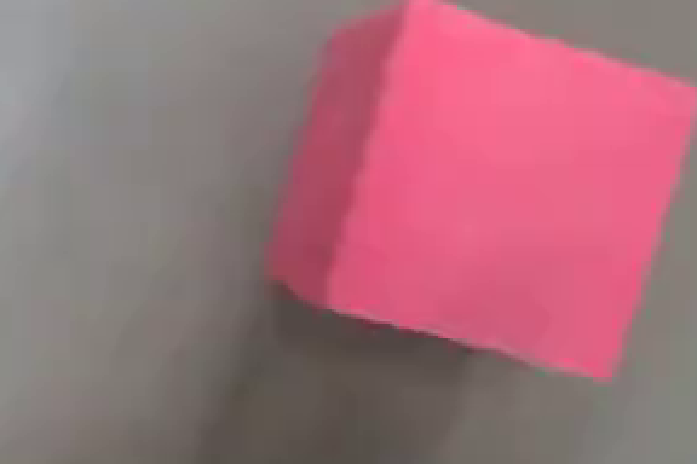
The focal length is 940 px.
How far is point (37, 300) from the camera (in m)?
0.23
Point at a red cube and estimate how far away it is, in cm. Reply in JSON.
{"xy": [485, 187], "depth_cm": 17.3}
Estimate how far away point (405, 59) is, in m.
0.17
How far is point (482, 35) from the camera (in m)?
0.17
